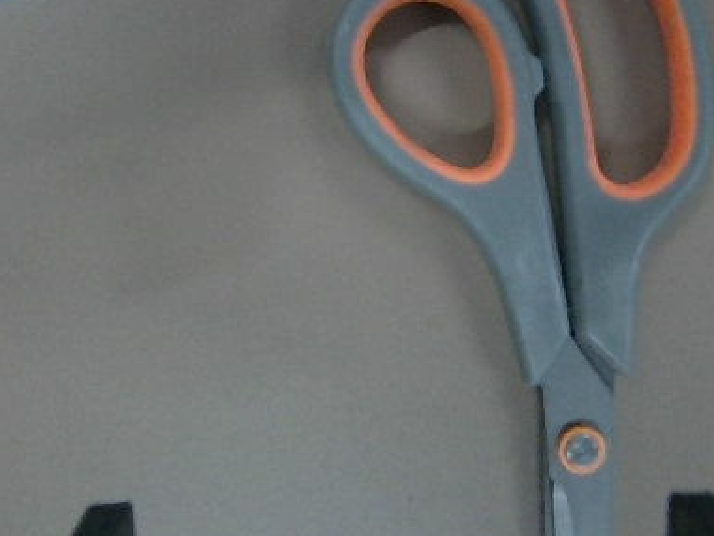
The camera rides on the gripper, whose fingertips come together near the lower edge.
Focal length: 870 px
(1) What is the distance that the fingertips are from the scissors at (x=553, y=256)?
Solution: about 6.3 centimetres
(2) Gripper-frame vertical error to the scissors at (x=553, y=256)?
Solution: 4.4 centimetres up
